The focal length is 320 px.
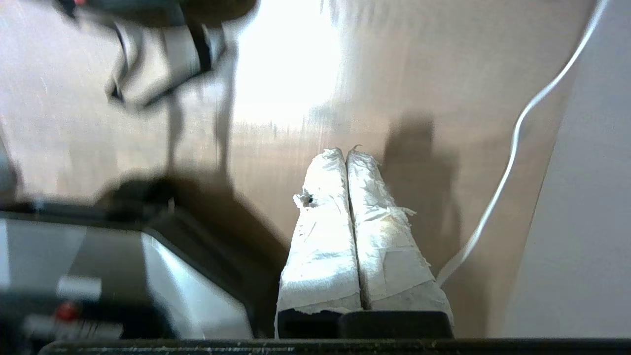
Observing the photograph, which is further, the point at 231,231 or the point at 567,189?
the point at 231,231

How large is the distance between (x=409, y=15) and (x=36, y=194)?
2.665ft

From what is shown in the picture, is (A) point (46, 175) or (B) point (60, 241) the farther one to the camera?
(A) point (46, 175)

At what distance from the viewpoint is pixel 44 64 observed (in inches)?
22.77

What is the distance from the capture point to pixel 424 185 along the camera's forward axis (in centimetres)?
58.6

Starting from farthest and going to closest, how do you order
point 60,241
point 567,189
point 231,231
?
1. point 231,231
2. point 567,189
3. point 60,241

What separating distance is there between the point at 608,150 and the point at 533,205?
165mm

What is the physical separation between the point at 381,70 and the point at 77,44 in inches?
21.56

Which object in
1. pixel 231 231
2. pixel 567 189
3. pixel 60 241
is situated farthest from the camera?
pixel 231 231

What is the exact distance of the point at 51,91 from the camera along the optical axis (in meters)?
0.591

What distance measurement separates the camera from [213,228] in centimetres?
64.2

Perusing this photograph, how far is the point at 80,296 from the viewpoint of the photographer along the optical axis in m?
0.408

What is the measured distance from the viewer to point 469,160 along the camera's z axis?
1.868ft

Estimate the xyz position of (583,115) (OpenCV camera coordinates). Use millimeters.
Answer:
(419, -99, 492)

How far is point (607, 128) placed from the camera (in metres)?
0.448

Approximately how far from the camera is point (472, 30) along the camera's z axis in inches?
20.51

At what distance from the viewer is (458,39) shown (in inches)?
20.70

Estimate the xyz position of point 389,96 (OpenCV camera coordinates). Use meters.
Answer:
(0.126, -0.143, 0.556)

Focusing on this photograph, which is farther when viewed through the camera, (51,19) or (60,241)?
(51,19)

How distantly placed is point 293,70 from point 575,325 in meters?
0.599

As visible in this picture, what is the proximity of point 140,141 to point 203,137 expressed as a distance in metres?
0.127

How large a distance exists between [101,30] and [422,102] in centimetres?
58.3

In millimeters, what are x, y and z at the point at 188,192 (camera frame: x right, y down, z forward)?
(-256, 28, 628)
